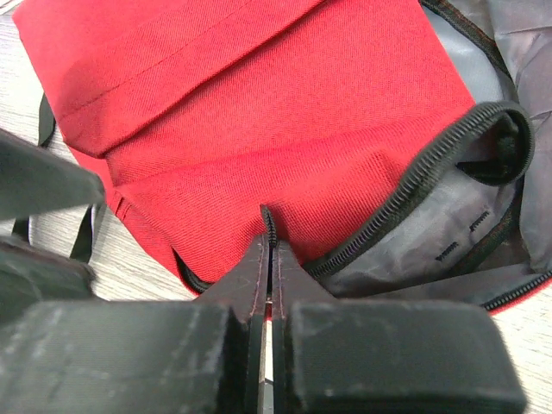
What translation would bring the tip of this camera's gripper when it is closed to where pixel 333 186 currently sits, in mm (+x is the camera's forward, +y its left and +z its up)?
(2, -28, 27)

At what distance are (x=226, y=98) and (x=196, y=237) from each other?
101 mm

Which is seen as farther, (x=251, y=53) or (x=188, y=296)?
(x=188, y=296)

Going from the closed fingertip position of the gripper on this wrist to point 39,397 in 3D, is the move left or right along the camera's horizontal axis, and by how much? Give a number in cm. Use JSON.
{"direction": "left", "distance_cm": 1.8}

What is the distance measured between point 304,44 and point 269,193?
11.9cm

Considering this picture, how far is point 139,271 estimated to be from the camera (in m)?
0.319

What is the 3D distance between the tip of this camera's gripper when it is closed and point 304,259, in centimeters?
1.7

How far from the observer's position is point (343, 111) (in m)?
0.206

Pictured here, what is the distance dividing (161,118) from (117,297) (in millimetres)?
194

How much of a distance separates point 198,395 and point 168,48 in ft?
0.787

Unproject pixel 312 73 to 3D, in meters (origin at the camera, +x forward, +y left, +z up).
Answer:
(0.215, -0.022, 0.085)

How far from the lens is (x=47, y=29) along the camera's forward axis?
9.58 inches

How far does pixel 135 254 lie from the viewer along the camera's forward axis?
32.3 cm

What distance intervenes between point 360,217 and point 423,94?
0.098 metres

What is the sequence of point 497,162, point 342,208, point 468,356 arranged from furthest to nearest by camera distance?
point 497,162, point 342,208, point 468,356

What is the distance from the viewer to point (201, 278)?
0.570 feet

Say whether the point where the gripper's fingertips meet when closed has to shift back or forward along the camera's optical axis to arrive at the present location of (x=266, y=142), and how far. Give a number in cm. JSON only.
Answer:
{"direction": "forward", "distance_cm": 6.1}

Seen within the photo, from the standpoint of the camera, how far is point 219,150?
0.715 ft

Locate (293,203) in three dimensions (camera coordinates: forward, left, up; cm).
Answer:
(15.2, -0.7, 0.1)

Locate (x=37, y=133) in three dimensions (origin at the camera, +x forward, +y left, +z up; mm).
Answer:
(402, 289, 88)

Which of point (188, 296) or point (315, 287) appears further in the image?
point (188, 296)

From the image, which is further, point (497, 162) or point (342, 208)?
point (497, 162)

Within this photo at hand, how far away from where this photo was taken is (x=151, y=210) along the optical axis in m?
0.184

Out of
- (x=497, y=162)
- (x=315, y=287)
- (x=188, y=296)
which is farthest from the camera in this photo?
(x=188, y=296)

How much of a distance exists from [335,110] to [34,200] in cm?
17.0

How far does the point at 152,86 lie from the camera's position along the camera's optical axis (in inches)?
8.73

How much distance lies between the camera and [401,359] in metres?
0.031
